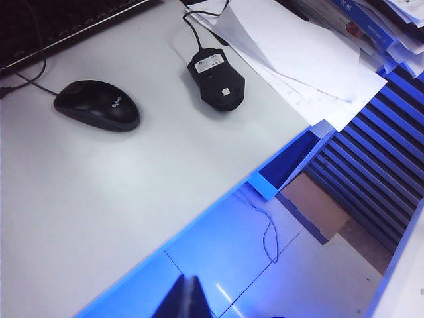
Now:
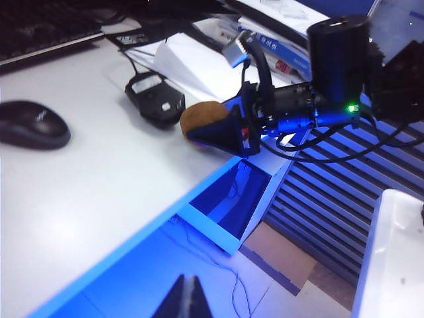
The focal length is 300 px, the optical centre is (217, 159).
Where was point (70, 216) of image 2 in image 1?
[141, 200]
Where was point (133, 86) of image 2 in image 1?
[196, 64]
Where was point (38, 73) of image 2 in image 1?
[108, 39]
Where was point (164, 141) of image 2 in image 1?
[221, 125]
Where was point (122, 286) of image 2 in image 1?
hidden
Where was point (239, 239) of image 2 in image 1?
[277, 188]
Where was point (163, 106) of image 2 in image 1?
[223, 91]
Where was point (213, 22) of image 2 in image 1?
out of view
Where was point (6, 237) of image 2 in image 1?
[94, 216]
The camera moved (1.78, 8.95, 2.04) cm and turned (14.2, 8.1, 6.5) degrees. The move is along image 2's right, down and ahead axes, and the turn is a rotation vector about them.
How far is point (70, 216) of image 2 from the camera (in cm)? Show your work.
Match in image 1: (141, 200)
Lens distortion: small
With the camera's turn undone = (141, 200) rotated by (-14.2, -8.1, -6.5) degrees = (97, 297)
Shift in y = 297 - 216 = 81 px
Pixels from centre = 297 - 159 = 138 px
Depth = (focal length * move down - pixels from centre * move ahead) / shift = (300 * 8.95 - 138 * 2.04) / 81 = (2685 - 281.52) / 81 = 2403.48 / 81 = 29.7 cm
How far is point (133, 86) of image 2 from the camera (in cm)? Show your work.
Match in image 1: (196, 64)
Lens distortion: small
With the camera's turn undone = (196, 64) rotated by (-14.2, -8.1, -6.5) degrees = (148, 145)
Shift in y = 145 - 86 = 59 px
Pixels from centre = 145 - 159 = -14 px
Depth = (focal length * move down - pixels from centre * move ahead) / shift = (300 * 8.95 - (-14) * 2.04) / 59 = (2685 - (-28.56)) / 59 = 2713.56 / 59 = 46.0 cm
